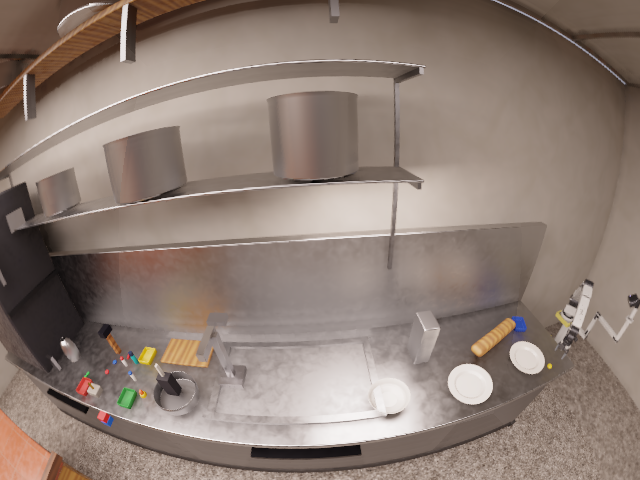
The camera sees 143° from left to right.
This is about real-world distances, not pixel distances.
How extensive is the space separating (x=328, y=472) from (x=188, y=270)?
1774 millimetres

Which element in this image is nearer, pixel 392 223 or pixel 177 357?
pixel 392 223

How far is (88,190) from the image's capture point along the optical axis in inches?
52.16

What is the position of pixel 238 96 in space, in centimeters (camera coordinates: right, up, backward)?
(-43.9, 77.4, -118.7)

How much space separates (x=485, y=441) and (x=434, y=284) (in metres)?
1.56

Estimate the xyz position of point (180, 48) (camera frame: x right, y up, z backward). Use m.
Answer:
(-0.792, 1.087, -1.017)

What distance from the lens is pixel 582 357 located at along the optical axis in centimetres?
168.5

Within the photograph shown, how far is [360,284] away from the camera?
1.44 m

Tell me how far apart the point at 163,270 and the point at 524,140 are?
255.7cm

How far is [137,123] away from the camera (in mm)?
1183

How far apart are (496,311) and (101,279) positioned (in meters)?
2.95

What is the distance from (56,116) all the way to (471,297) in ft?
11.11

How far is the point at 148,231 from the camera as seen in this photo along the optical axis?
1.50 meters

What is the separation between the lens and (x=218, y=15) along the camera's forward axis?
953mm

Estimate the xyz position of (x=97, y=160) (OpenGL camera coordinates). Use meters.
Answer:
(-1.540, 0.550, -1.243)

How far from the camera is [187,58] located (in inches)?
41.44

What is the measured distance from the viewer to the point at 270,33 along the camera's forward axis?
40.85 inches

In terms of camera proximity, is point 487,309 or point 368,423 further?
point 487,309

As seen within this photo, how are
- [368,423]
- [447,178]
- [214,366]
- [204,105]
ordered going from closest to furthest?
1. [368,423]
2. [204,105]
3. [214,366]
4. [447,178]

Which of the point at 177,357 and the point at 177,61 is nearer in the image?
the point at 177,61

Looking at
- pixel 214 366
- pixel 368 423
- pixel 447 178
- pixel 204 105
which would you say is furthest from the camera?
pixel 447 178

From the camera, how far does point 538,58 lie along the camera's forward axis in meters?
1.02

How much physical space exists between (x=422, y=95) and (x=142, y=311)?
231.1 cm
